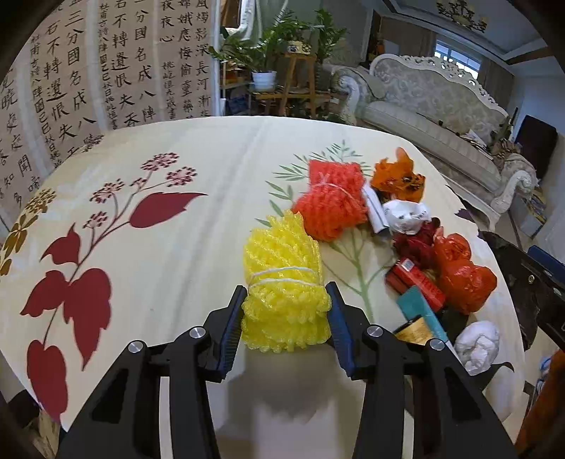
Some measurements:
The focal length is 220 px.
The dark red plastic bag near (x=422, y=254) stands 2.9 cm high.
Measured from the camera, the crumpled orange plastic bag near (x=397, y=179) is 19.2 cm away.
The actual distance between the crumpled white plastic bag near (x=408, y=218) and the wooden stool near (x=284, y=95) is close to 129.1 cm.
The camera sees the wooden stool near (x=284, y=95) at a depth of 112.7 cm.
